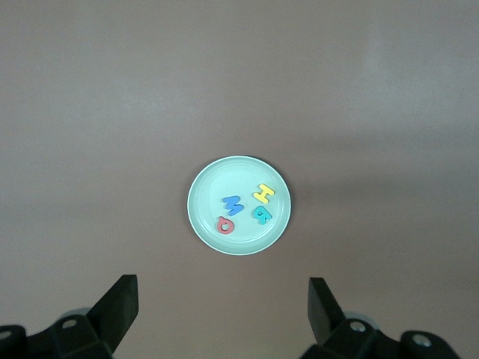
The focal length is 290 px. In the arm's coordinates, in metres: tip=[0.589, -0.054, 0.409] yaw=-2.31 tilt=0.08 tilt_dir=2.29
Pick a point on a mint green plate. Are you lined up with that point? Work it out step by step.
Mint green plate: at (232, 176)
Where the gripper would land: (238, 179)
Error right in the image ≈ -0.012 m
Error up in the image ≈ 0.006 m
Image right, in the arm's axes = (cos(yaw), sin(yaw)) = (cos(-2.31), sin(-2.31)) = (-0.674, -0.739)
Image up, in the arm's axes = (-sin(yaw), cos(yaw)) = (0.739, -0.674)
Move = error right × image right + error up × image up = -0.012 × (-0.674, -0.739) + 0.006 × (0.739, -0.674) = (0.013, 0.005) m
Target = tip + move = (0.589, -0.054) + (0.013, 0.005) = (0.602, -0.049) m
Length of the move = √(0.013² + 0.005²) = 0.014 m
Lined up (within 0.02 m)? 0.014 < 0.02, so yes
